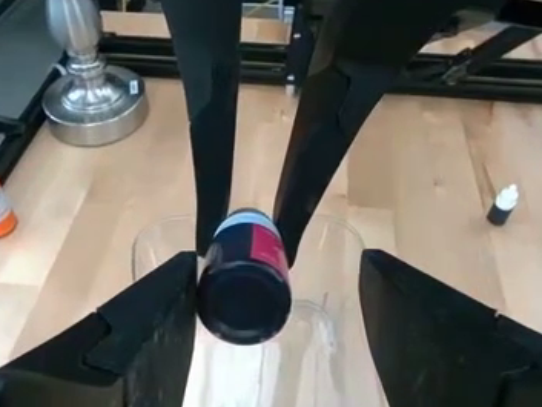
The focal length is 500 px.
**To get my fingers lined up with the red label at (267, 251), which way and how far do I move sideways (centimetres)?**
left: 0.4 cm

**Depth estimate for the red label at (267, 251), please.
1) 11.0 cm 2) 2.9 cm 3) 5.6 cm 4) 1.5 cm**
1

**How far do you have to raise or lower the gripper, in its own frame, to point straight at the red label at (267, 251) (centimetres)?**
up: 0.4 cm

